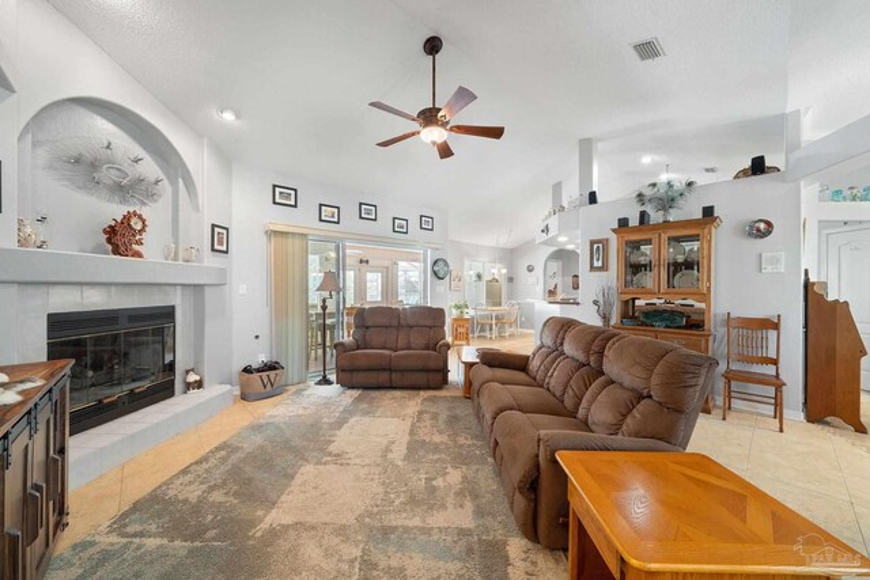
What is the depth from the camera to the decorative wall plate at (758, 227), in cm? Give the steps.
Edge pixels: (746, 228), (774, 228)
Physical span across the line of sight ≈ 28.3 cm
Apparent span = 774 − 746 = 28 px
Focal length ≈ 350 px
Depth = focal length × physical span / apparent span = 350 × 28.3 / 28 = 353.8 cm
